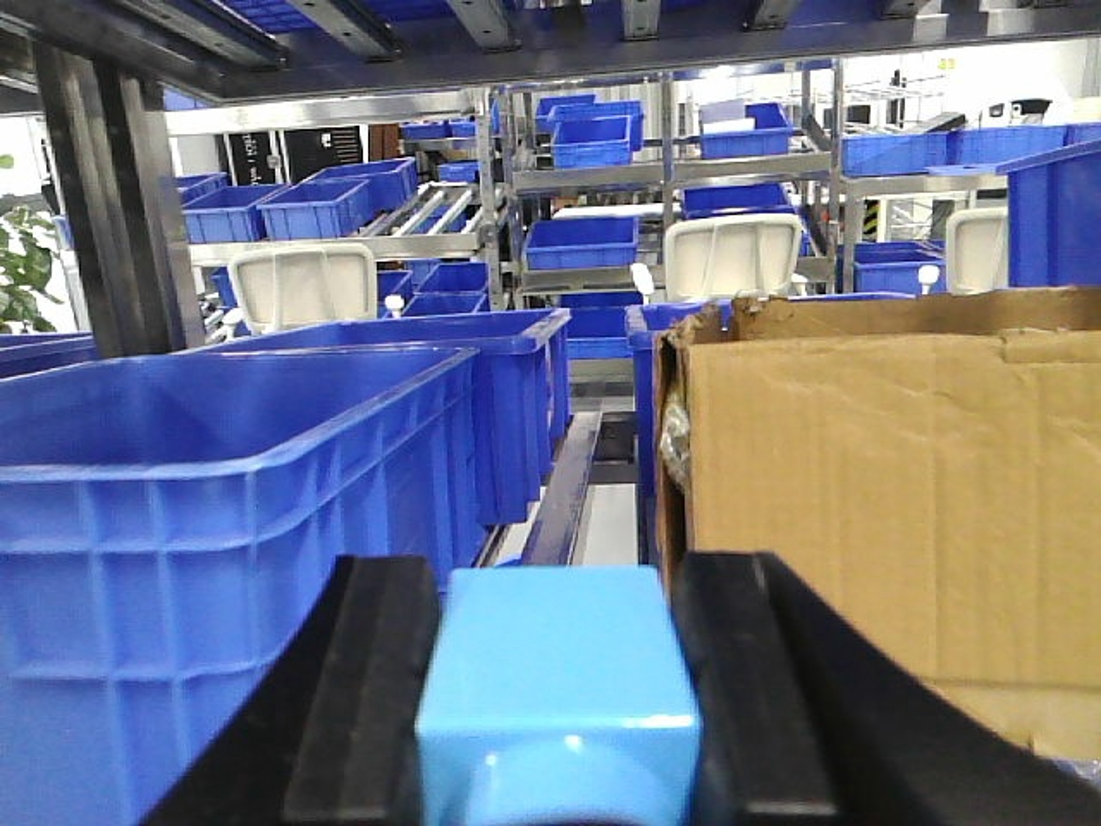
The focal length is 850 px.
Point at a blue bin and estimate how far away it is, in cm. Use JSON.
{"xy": [224, 499], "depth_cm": 30.8}
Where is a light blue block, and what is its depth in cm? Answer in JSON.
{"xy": [559, 689], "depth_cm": 8.8}
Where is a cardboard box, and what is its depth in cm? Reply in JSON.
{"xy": [895, 499], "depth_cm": 38.4}
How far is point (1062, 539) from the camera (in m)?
0.371
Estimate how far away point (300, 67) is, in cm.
104.8
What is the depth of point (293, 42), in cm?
103.9
